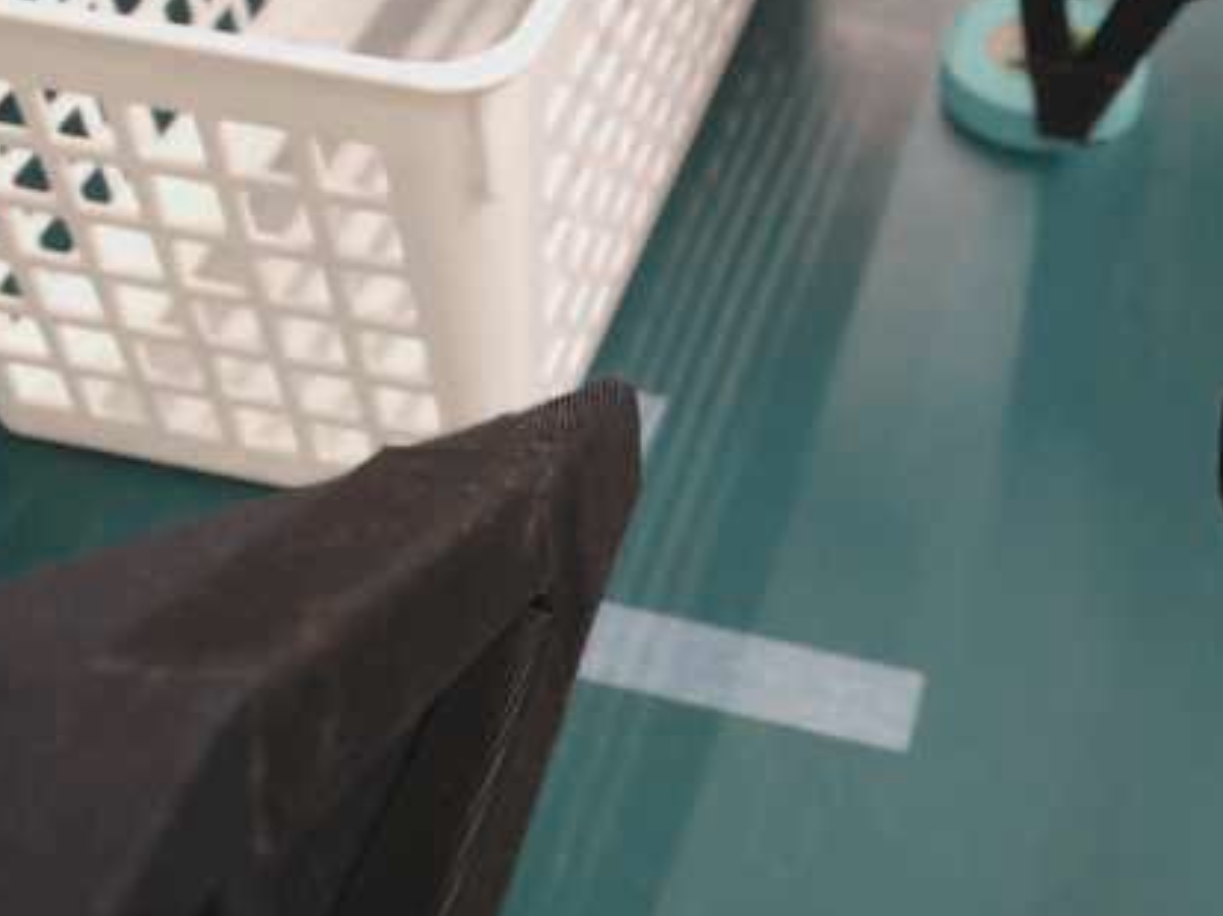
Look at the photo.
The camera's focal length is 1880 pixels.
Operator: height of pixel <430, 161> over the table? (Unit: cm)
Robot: 10.8
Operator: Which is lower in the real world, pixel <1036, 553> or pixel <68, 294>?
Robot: pixel <1036, 553>
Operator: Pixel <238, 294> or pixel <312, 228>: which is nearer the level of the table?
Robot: pixel <238, 294>
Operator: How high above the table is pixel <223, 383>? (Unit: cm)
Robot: 3.8
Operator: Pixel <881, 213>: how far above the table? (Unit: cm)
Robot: 0.0
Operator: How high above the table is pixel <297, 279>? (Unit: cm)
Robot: 6.9
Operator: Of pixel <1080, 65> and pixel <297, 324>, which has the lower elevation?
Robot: pixel <1080, 65>
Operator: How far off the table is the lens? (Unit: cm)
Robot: 29.3
